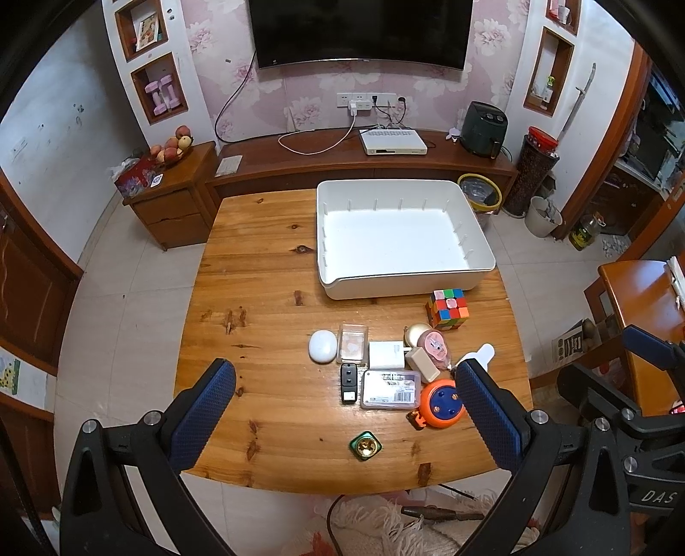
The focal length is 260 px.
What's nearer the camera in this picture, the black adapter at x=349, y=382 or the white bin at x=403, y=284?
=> the black adapter
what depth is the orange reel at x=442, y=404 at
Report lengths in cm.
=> 33.4 centimetres
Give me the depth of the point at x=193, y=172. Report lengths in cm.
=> 104.3 centimetres
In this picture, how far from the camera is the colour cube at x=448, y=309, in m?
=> 0.397 metres
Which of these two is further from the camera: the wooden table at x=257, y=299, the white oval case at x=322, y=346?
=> the wooden table
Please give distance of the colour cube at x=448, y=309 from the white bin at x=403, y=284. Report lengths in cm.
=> 8.8 centimetres
